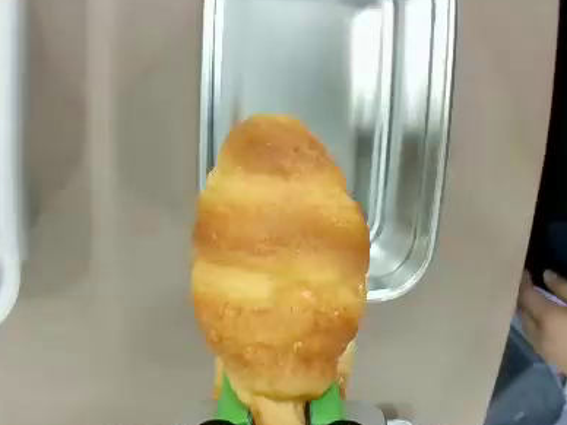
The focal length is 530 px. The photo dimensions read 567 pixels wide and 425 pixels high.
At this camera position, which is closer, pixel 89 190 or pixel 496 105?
pixel 89 190

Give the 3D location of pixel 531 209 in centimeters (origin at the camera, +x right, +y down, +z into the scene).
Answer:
(18.3, -0.3, 36.3)

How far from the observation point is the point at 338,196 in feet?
0.380

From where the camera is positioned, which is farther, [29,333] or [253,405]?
[29,333]

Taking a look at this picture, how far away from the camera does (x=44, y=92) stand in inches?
10.23

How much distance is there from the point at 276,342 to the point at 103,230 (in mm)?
207

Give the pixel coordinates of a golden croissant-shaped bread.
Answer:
(281, 256)

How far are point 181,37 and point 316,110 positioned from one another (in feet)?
0.288

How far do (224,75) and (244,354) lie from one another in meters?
0.204

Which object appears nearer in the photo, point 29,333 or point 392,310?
point 29,333

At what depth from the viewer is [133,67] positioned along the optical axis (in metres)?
0.269

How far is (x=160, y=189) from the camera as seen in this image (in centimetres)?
29.0

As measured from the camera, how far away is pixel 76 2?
9.91 inches

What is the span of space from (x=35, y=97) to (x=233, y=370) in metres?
0.214

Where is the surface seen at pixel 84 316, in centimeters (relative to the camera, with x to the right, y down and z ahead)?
(-11.9, 6.2, 29.6)

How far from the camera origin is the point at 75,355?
301mm

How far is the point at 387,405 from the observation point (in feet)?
1.235

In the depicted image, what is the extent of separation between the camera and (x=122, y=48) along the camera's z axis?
0.870 feet
